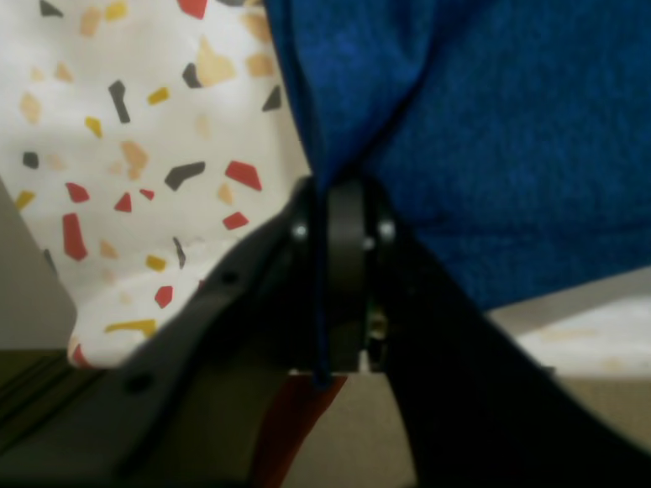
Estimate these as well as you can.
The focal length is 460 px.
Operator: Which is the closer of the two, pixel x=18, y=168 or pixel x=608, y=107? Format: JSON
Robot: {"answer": "pixel x=608, y=107"}
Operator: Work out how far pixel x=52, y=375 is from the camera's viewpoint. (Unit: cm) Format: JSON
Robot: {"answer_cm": 56}
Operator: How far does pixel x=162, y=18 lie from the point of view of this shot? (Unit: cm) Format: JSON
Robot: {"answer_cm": 15}
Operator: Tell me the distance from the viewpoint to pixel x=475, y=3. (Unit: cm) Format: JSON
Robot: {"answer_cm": 10}
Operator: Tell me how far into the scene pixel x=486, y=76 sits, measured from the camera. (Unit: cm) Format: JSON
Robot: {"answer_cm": 11}
